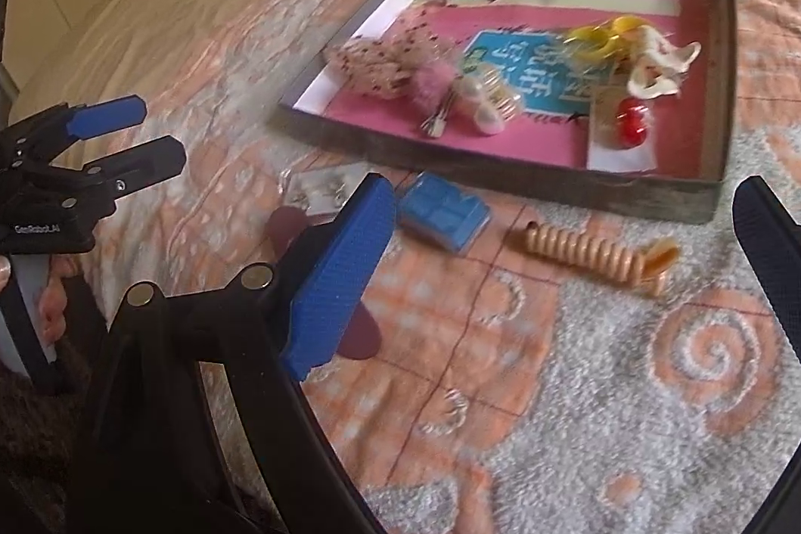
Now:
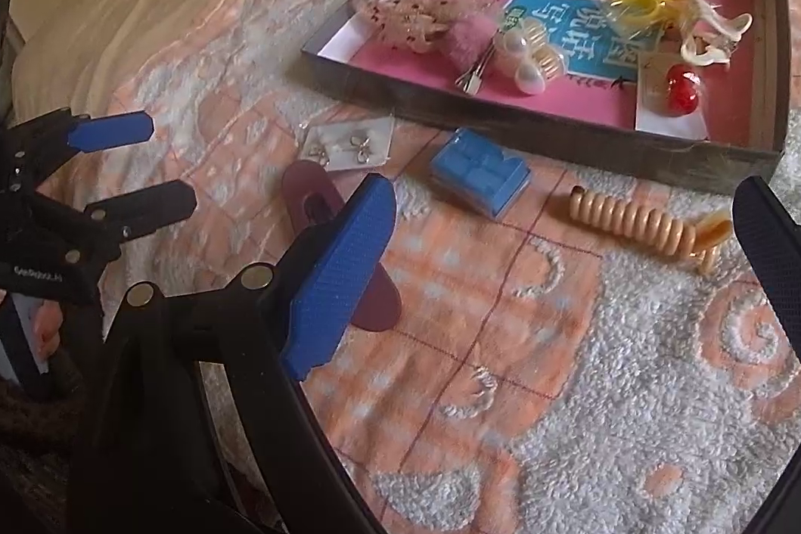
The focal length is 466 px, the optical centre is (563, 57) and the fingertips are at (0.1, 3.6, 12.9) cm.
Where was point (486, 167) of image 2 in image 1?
[447, 208]
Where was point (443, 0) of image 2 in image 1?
[407, 47]
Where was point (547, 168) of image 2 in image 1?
[507, 204]
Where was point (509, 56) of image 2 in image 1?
[468, 100]
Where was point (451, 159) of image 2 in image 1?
[416, 201]
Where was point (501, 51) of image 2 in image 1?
[460, 96]
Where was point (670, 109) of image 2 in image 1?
[620, 142]
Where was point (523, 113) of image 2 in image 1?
[481, 156]
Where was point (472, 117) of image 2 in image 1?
[437, 159]
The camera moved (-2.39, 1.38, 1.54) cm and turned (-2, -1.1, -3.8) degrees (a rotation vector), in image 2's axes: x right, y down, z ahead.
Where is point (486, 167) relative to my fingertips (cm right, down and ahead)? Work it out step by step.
In image 1: (447, 208)
Lens distortion: too large to triangulate
Depth by eye ≈ 21.9 cm
Right of the camera ≈ -3.7 cm
Down from the camera ≈ 5.4 cm
From the fingertips = (right, down, depth) - fingertips = (-3.7, 5.4, 21.9) - (0.1, 3.6, 12.9) = (-3.8, 1.8, 9.0) cm
Would closing now pinch that exact spot? no
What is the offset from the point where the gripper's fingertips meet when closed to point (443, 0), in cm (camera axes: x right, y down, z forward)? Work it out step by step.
In image 1: (407, 47)
Lens distortion: too large to triangulate
Depth by eye ≈ 32.1 cm
Right of the camera ≈ -8.5 cm
Down from the camera ≈ -4.0 cm
From the fingertips = (right, down, depth) - fingertips = (-8.5, -4.0, 32.1) - (0.1, 3.6, 12.9) = (-8.6, -7.6, 19.2) cm
Would closing now pinch that exact spot? no
